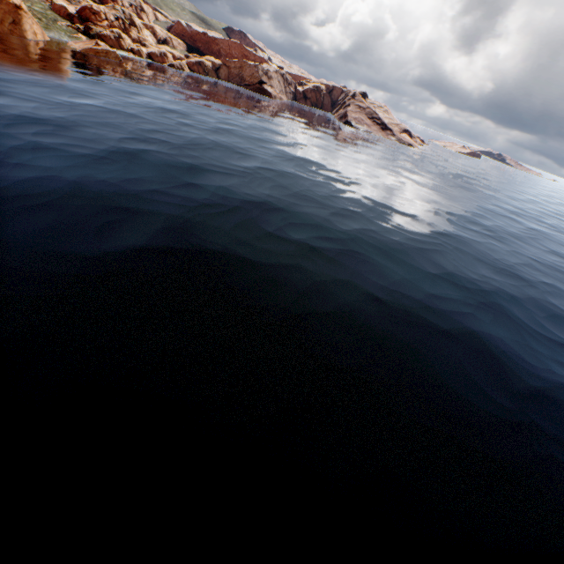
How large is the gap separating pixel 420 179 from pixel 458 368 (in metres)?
49.1

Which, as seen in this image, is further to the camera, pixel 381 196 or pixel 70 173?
pixel 381 196

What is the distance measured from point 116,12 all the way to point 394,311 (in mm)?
108797

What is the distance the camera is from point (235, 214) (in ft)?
65.8

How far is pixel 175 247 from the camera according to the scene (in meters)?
15.0

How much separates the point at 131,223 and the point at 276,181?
16199mm

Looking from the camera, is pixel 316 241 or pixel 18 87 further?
pixel 18 87

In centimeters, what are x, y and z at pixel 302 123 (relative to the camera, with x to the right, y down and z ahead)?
(497, -3797, 6769)

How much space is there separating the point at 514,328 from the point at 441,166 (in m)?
75.7

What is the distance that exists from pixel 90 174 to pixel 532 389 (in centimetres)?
2842

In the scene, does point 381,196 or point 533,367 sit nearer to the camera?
point 533,367

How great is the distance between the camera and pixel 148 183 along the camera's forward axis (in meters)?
20.0

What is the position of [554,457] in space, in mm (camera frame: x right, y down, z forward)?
(10828, 6980, 11195)

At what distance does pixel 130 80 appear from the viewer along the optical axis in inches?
1928

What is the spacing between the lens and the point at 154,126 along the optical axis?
31.4 meters

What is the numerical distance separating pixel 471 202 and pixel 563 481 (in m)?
50.0

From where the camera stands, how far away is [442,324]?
16.4m

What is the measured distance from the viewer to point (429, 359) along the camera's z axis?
45.0 feet

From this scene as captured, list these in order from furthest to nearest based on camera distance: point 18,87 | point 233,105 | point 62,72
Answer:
1. point 233,105
2. point 62,72
3. point 18,87

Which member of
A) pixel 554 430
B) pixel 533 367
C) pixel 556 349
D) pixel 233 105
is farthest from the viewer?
pixel 233 105

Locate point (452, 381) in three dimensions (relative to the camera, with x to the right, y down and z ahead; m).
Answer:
(7.86, 4.57, 13.00)

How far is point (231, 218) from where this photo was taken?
1936cm

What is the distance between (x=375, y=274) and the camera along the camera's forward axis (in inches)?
745
